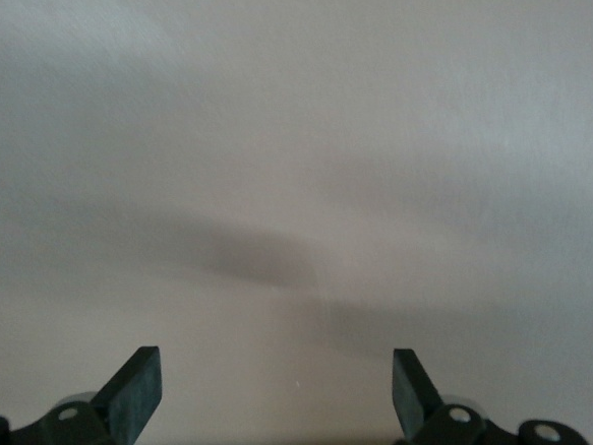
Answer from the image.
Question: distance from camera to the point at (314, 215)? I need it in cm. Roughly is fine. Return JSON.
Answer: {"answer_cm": 23}

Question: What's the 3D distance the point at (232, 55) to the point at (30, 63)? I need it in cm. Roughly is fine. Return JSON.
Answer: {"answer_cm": 11}

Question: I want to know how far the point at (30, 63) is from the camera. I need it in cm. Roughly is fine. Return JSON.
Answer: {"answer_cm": 21}

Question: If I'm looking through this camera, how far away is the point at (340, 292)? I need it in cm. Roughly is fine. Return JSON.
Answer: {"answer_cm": 24}

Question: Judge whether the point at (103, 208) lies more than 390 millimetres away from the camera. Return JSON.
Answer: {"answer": false}

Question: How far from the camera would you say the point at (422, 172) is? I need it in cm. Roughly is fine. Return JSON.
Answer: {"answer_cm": 22}

